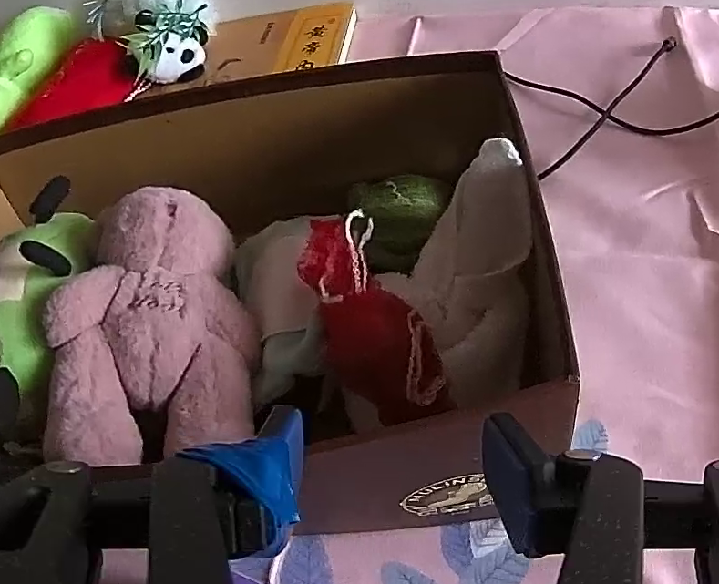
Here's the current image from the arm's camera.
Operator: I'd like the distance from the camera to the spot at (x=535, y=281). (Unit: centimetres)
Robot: The depth is 27.8 cm.
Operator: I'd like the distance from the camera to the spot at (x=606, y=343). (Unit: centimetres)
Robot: The depth is 33.1 cm.
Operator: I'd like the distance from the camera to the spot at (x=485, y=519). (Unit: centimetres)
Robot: The depth is 28.4 cm.
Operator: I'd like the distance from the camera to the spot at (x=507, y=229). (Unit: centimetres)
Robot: The depth is 28.0 cm.
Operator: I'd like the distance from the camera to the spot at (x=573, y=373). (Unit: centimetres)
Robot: The depth is 20.0 cm.
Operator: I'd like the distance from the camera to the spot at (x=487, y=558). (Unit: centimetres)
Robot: The depth is 27.4 cm.
